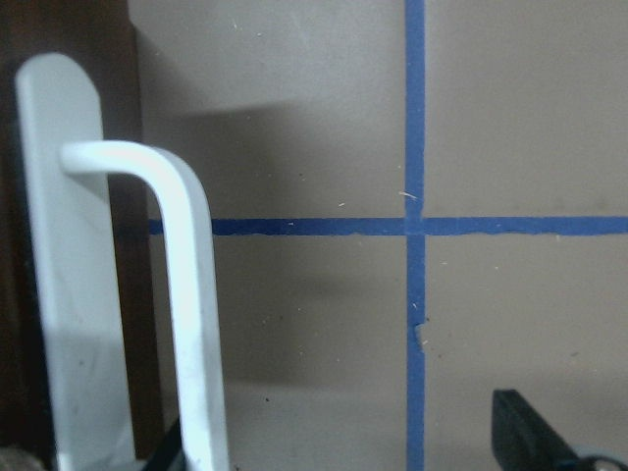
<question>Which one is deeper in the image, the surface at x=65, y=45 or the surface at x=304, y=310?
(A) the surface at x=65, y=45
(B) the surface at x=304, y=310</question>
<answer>B</answer>
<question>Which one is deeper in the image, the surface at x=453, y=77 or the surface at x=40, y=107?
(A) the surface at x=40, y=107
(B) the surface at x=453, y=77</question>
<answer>B</answer>
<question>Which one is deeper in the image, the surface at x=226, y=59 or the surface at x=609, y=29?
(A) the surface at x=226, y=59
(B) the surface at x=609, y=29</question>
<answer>A</answer>
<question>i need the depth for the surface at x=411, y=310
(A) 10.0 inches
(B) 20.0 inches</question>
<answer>A</answer>
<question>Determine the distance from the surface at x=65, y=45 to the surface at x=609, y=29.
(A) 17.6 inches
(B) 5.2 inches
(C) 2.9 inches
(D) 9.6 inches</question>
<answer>D</answer>
